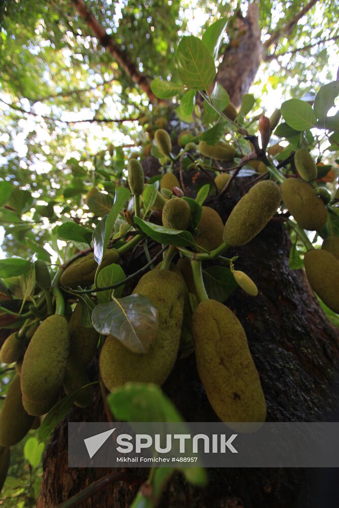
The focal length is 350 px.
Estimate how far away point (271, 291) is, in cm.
85.4
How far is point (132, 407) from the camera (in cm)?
33.5
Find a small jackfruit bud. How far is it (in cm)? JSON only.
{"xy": [135, 177], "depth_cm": 72.1}
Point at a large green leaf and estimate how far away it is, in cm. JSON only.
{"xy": [195, 63], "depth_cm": 85.6}
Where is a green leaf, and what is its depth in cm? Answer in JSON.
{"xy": [108, 224], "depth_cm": 65.5}
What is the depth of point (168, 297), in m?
0.60
